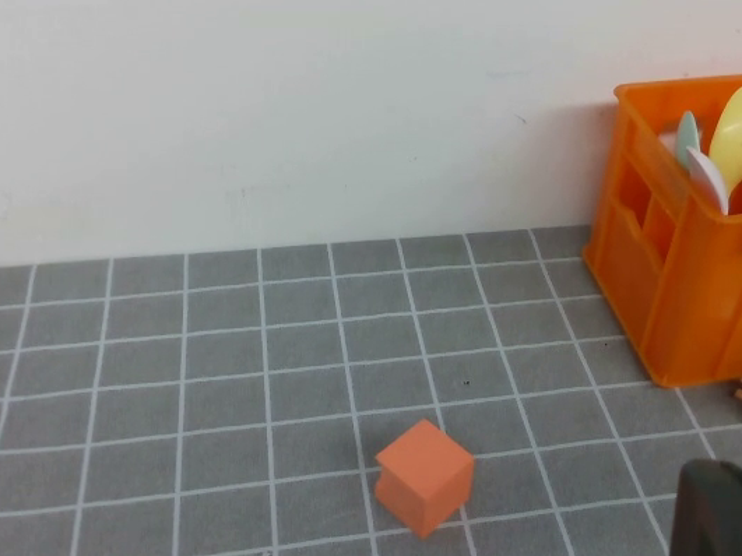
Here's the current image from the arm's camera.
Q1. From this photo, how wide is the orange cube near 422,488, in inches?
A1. 2.0 inches

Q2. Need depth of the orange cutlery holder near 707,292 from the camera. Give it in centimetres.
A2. 46.7 centimetres

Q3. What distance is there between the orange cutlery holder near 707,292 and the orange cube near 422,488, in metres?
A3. 0.192 metres

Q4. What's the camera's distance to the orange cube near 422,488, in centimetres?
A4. 42.0 centimetres

